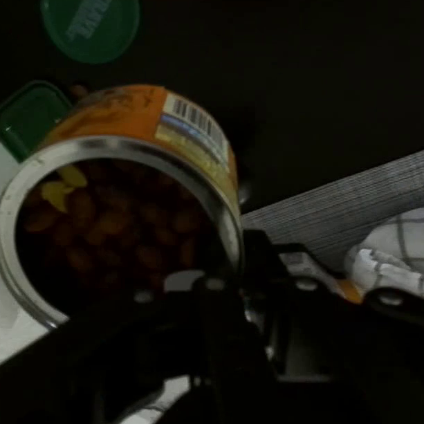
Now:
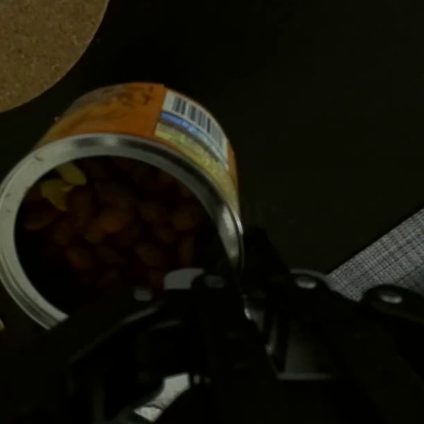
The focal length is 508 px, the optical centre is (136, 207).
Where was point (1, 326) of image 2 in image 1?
hidden
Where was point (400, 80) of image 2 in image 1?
out of view
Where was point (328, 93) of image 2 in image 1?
[409, 40]
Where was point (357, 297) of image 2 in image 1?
[376, 196]
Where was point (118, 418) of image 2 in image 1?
on the gripper
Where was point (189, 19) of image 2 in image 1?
out of view
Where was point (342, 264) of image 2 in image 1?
[373, 168]
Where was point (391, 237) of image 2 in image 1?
[415, 158]
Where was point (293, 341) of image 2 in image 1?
on the gripper
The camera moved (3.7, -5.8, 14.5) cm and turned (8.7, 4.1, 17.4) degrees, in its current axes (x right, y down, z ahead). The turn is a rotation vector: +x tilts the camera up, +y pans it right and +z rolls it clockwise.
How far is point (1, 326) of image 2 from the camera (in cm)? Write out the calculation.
In image 1: hidden, so can't triangulate
Depth ~ 35.3 cm
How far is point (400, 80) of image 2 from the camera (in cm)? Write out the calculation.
In image 1: out of view, so can't triangulate
Depth ~ 27.0 cm
